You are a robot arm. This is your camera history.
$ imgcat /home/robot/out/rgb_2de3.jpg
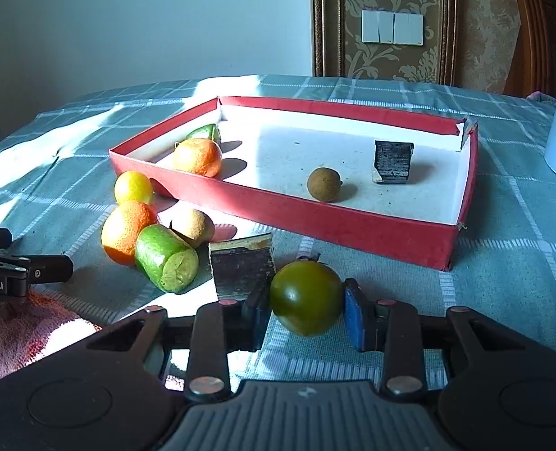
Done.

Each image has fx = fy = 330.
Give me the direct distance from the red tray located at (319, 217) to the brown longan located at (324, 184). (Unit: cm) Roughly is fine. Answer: 5 centimetres
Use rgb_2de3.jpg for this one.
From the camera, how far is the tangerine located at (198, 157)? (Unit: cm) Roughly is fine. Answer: 28 centimetres
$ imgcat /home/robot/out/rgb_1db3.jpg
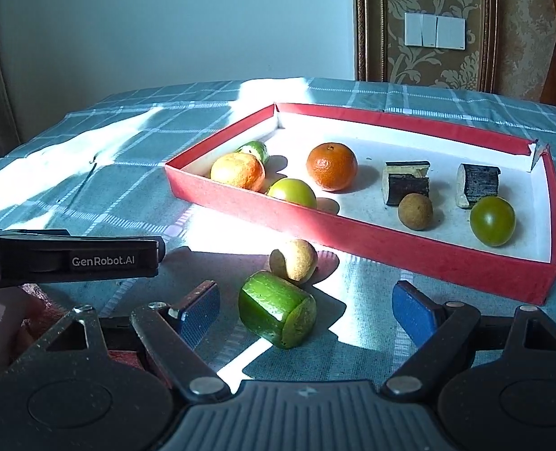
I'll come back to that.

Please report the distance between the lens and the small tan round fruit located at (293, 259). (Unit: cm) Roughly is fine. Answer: 19 centimetres
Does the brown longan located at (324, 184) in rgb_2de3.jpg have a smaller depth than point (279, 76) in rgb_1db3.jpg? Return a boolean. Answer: true
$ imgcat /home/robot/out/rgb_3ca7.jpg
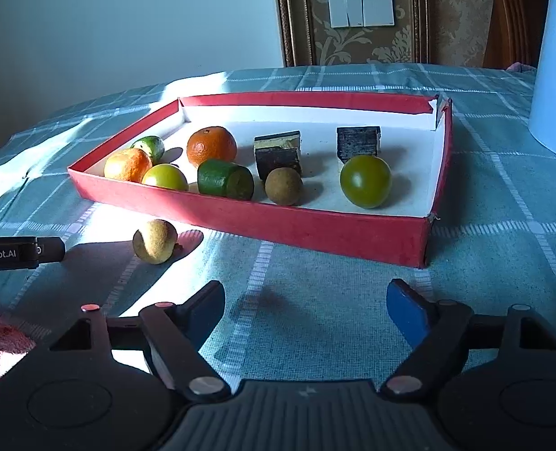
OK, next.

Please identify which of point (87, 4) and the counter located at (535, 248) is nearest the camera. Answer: the counter located at (535, 248)
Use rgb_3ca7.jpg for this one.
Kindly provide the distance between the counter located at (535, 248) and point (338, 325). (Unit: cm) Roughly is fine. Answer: 13 centimetres
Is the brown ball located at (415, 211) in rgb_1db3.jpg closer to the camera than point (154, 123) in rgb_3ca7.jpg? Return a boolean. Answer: true
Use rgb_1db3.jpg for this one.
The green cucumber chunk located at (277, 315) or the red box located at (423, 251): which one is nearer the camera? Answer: the green cucumber chunk
